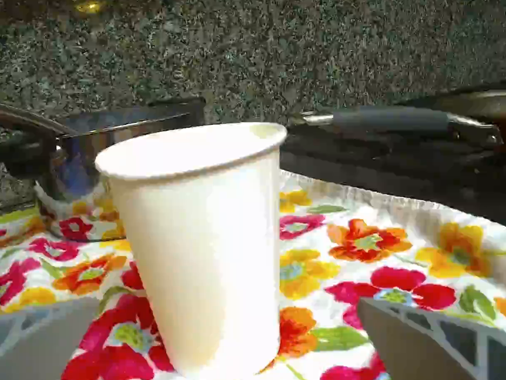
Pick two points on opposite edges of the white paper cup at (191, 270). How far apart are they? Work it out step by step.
Physical span ≈ 12.2 cm
Edges: (191, 128), (191, 378)
Span in pixels = 378 - 128 = 250 px
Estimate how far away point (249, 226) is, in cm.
15.8
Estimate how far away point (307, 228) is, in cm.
33.9
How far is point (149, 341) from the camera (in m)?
0.22
